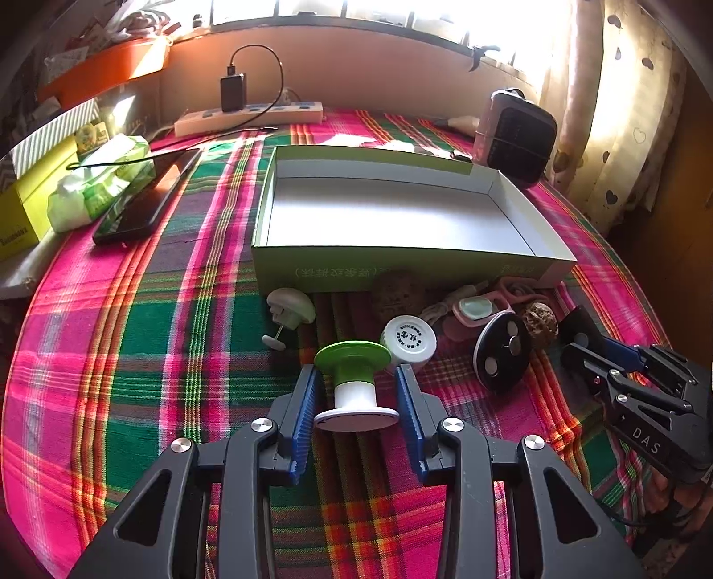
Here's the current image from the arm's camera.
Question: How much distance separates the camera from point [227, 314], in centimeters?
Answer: 14.2 cm

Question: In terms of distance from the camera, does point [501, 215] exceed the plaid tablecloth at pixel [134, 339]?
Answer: Yes

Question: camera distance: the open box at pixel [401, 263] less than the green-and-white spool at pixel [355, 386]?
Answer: No

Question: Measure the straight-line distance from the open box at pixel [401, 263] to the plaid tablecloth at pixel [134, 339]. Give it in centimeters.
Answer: 16.1 cm

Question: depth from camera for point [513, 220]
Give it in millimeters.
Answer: 243 mm

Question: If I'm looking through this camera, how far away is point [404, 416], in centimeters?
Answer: 9.1 cm

